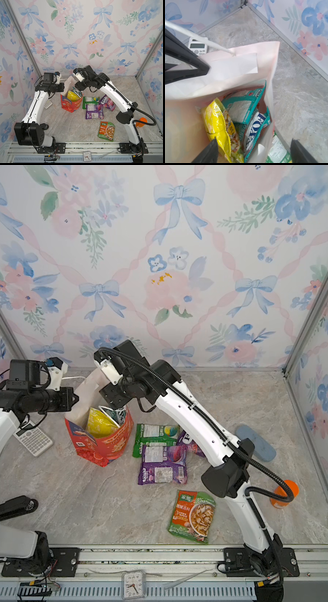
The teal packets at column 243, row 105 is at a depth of 257 mm.
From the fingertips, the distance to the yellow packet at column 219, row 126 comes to 106 mm.
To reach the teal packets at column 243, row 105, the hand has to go left.
